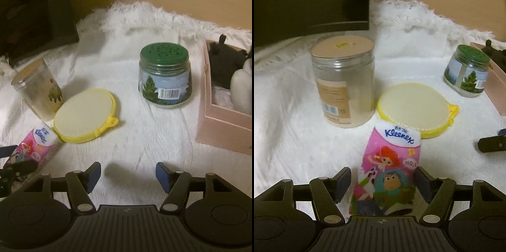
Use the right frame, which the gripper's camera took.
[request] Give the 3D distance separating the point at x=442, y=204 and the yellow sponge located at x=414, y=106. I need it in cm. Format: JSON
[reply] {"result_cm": 17}
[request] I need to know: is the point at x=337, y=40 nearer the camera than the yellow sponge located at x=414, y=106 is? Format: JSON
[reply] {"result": true}
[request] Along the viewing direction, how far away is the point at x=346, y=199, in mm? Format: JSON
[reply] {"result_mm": 146}
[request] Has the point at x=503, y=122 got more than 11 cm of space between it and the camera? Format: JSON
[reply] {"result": true}
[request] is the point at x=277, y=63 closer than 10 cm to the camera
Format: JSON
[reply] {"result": false}
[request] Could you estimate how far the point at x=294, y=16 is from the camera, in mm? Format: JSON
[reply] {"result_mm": 228}
